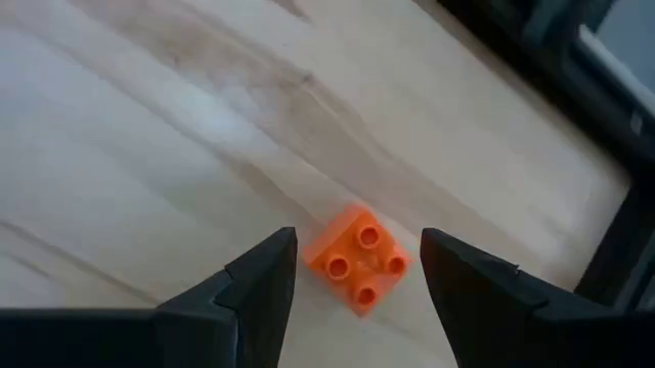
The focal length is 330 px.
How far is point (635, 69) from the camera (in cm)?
14.9
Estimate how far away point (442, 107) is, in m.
0.153
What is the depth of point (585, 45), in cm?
13.8
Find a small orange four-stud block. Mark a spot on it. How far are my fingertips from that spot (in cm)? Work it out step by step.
Where the fingertips would meet: at (364, 243), depth ~ 10.9 cm
Small orange four-stud block: at (357, 260), depth ~ 12.8 cm
Forward = object depth - fingertip depth = 12.8 - 10.9 = 1.9 cm
Right of the fingertips ~ -0.1 cm
Down from the fingertips ~ 1.0 cm
Straight-line distance = sqrt(forward**2 + right**2 + down**2) = sqrt(1.9**2 + (-0.1)**2 + 1.0**2) = 2.1 cm
